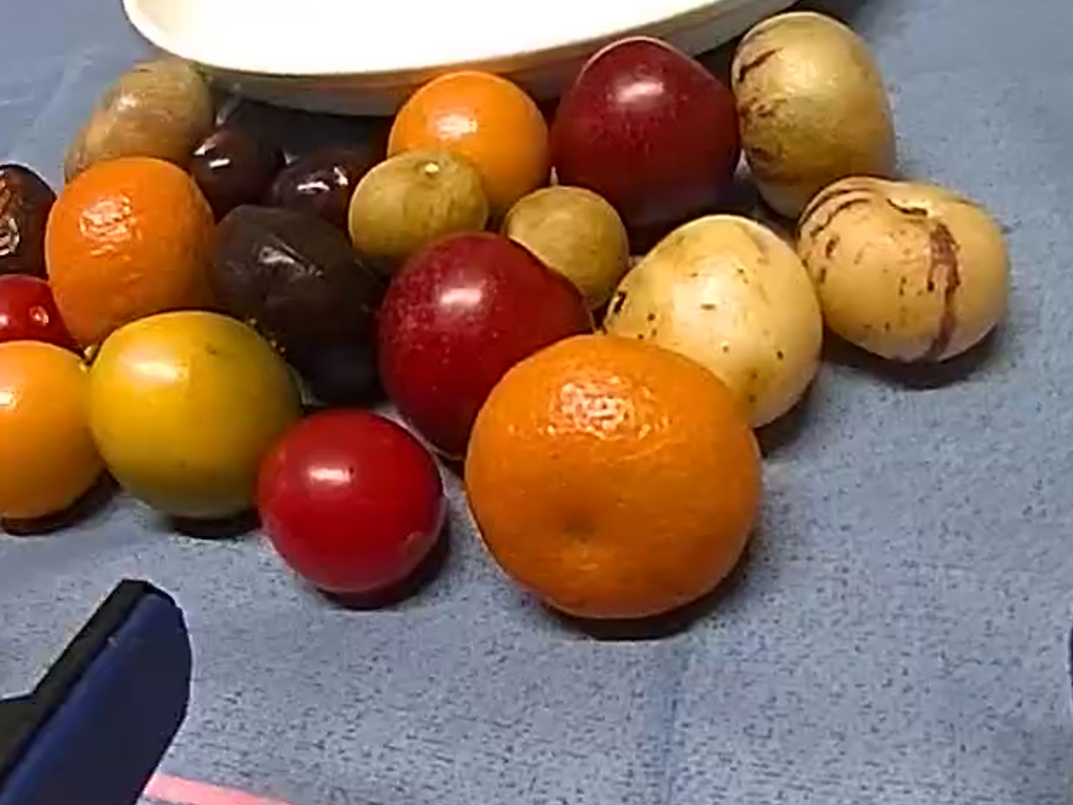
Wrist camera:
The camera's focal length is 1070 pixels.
estimated width of the large orange located at (612, 469) (m)	0.04
farther from lens, the large orange located at (612, 469) or the small orange located at (130, 226)	small orange
the large orange located at (612, 469) distance from the small orange located at (130, 226) (m)	0.12
